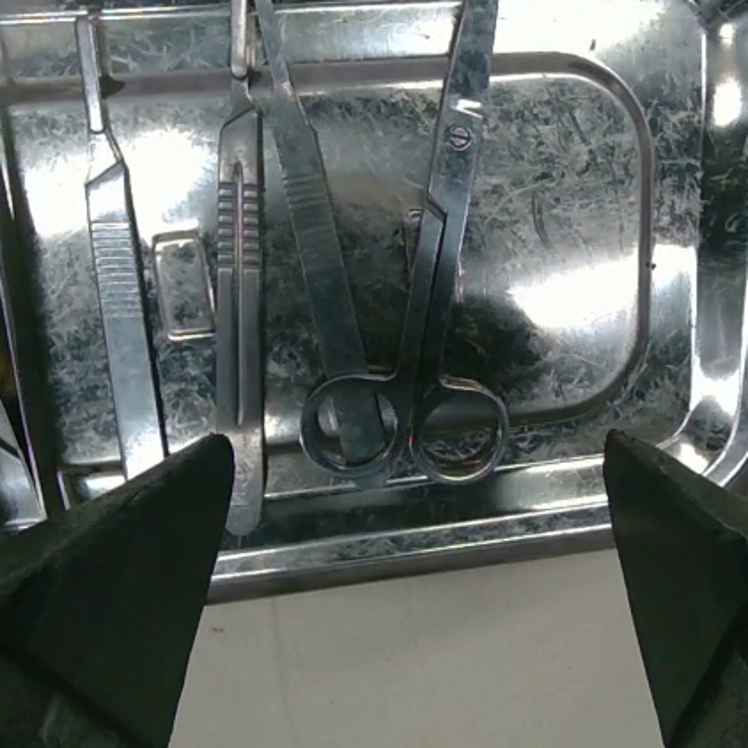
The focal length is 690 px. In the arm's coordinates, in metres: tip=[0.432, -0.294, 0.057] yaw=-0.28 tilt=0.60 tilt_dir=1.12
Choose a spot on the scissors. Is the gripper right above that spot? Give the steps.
Scissors: at (417, 389)
Where the gripper would land: (410, 391)
Error right in the image ~ 0.002 m
Error up in the image ~ 0.001 m
Image right, in the arm's axes = (cos(yaw), sin(yaw)) = (cos(-0.28), sin(-0.28)) = (0.961, -0.276)
Image up, in the arm's axes = (-sin(yaw), cos(yaw)) = (0.276, 0.961)
Move = error right * image right + error up * image up = 0.002 * (0.961, -0.276) + 0.001 * (0.276, 0.961) = (0.002, 0.000) m
New position = tip + move = (0.432, -0.294) + (0.002, 0.000) = (0.434, -0.294) m
Distance to move = sqrt(0.002**2 + 0.000**2) = 0.002 m
Lined up (within 0.02 m)? 0.002 < 0.02, so yes
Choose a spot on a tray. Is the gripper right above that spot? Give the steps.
Tray: at (630, 291)
Where the gripper would land: (410, 391)
Error right in the image ~ 0.057 m
Error up in the image ~ 0.025 m
Image right, in the arm's axes = (cos(yaw), sin(yaw)) = (cos(-0.28), sin(-0.28)) = (0.961, -0.276)
Image up, in the arm's axes = (-sin(yaw), cos(yaw)) = (0.276, 0.961)
Move = error right * image right + error up * image up = 0.057 * (0.961, -0.276) + 0.025 * (0.276, 0.961) = (0.062, 0.008) m
New position = tip + move = (0.432, -0.294) + (0.062, 0.008) = (0.494, -0.286) m
Distance to move = sqrt(0.062**2 + 0.008**2) = 0.063 m
Lined up (within 0.02 m)? 0.063 >= 0.02, so no
